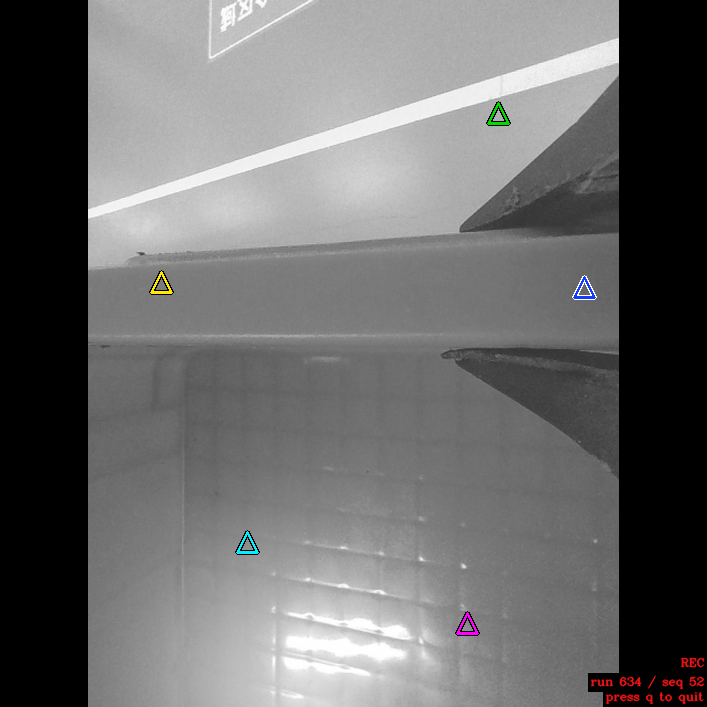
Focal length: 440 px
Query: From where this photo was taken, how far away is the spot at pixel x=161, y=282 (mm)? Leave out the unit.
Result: 88
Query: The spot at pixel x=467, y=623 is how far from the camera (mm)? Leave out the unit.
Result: 226
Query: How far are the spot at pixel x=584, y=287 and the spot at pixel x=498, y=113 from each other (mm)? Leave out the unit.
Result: 1254
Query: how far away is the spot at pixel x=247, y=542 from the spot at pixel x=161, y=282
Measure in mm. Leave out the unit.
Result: 223
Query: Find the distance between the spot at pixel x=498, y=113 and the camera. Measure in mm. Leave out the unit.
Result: 1130
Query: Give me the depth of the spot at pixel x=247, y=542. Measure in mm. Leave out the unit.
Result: 266
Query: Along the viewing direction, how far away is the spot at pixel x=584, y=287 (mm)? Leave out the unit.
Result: 68
